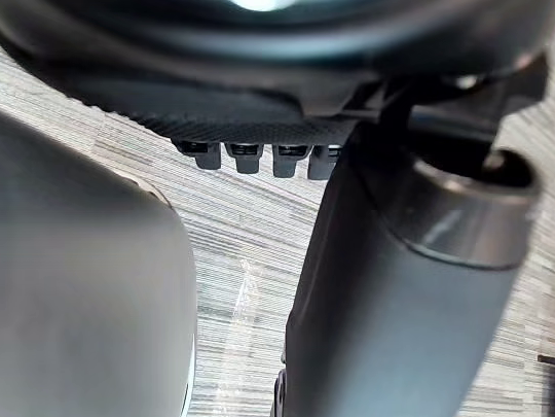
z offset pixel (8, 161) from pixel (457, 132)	8cm
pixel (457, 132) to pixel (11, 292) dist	16cm
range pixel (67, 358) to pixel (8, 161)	9cm
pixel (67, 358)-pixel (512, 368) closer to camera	pixel (67, 358)
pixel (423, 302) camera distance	5cm
